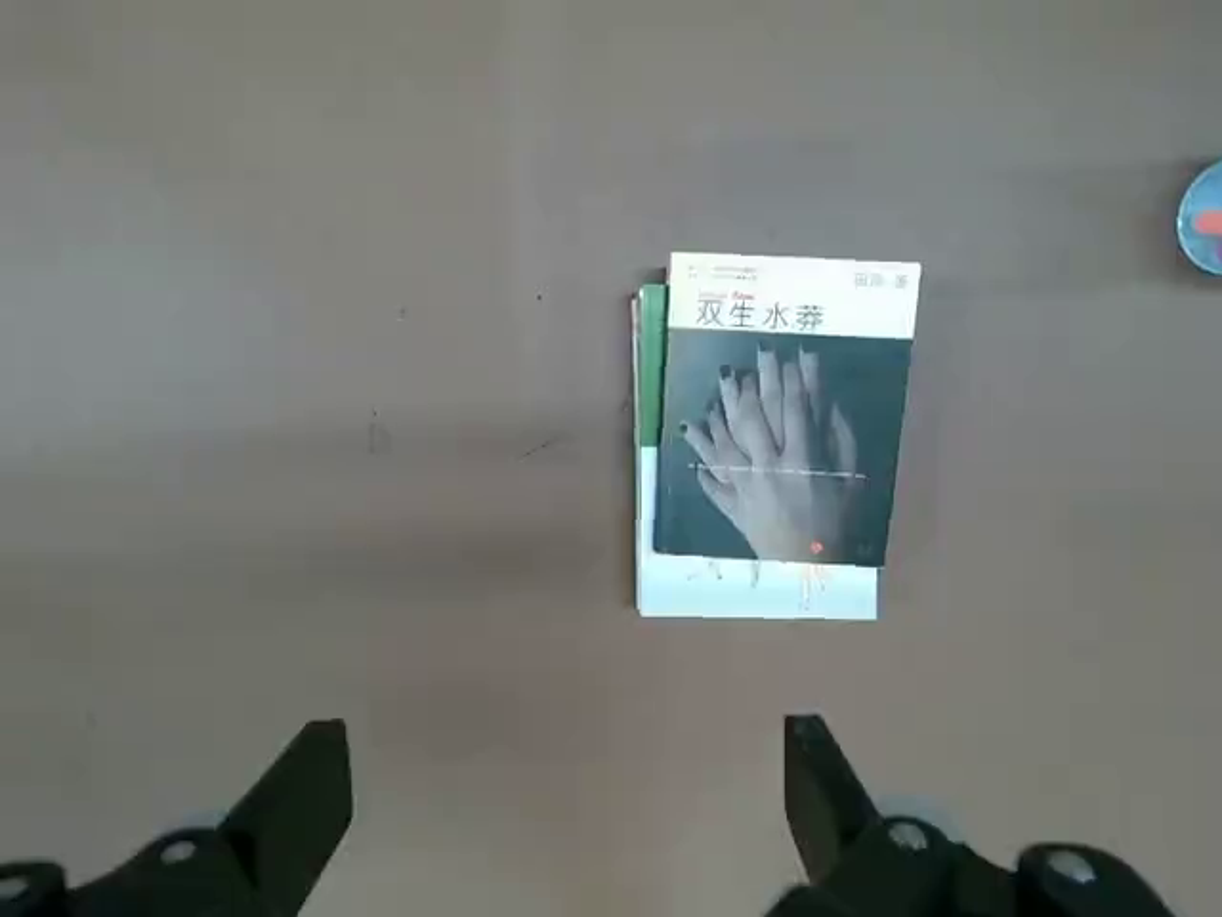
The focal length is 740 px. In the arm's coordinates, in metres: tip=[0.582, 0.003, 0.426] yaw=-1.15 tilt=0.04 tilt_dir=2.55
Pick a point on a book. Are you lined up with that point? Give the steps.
Book: at (787, 430)
Spot straight below the gripper: (622, 458)
Error right in the image ~ 0.115 m
Error up in the image ~ 0.025 m
Image right, in the arm's axes = (cos(yaw), sin(yaw)) = (cos(-1.15), sin(-1.15)) = (0.408, -0.913)
Image up, in the arm's axes = (-sin(yaw), cos(yaw)) = (0.913, 0.408)
Move = error right * image right + error up * image up = 0.115 * (0.408, -0.913) + 0.025 * (0.913, 0.408) = (0.070, -0.095) m
Goal = tip + move = (0.582, 0.003) + (0.070, -0.095) = (0.652, -0.092) m
Length of the move = sqrt(0.070**2 + (-0.095)**2) = 0.118 m
Lined up (within 0.02 m)? 0.118 >= 0.02, so no
